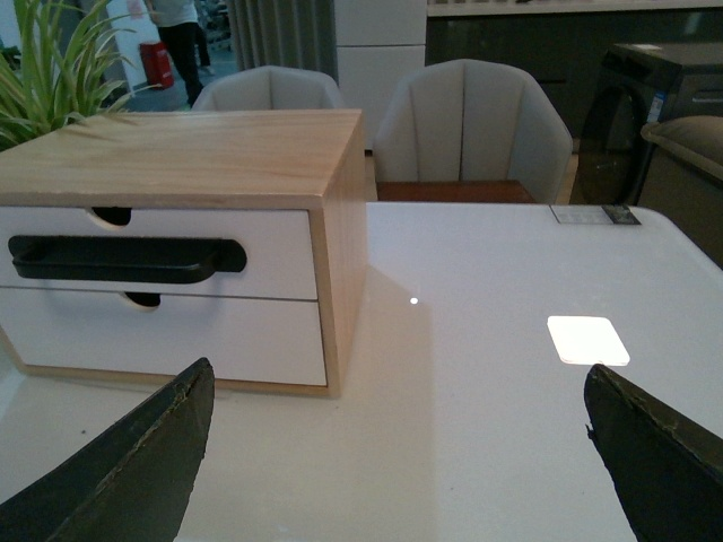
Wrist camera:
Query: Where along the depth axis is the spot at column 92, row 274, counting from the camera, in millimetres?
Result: 341 millimetres
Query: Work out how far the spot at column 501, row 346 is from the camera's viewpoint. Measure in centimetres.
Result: 51.1 centimetres
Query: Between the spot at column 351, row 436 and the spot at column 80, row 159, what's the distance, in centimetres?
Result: 36.1 centimetres
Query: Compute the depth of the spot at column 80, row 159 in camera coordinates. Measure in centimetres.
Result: 41.9 centimetres
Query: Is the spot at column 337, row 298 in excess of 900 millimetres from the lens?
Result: No
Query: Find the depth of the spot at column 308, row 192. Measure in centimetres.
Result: 32.4 centimetres
